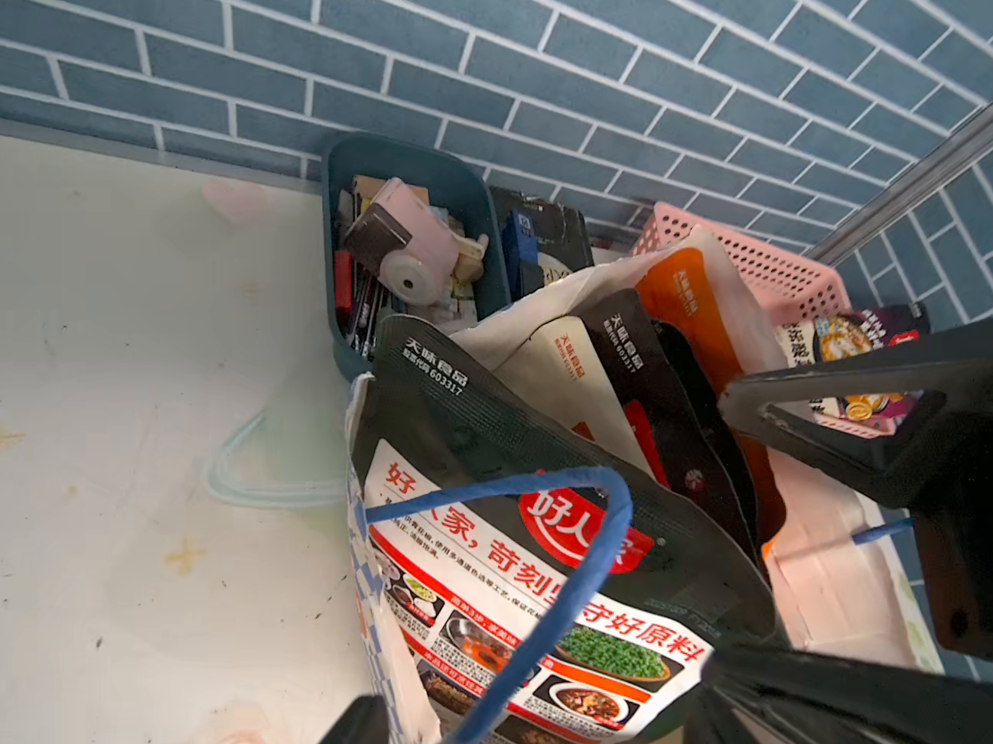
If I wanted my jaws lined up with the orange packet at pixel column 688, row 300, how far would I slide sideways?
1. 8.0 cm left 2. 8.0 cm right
2
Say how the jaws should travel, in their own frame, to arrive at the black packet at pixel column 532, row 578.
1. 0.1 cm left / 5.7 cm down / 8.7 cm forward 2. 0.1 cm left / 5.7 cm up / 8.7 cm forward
1
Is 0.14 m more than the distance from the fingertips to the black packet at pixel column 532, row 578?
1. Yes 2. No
1
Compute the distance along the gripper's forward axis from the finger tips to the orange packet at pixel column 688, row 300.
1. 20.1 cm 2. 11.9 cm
1
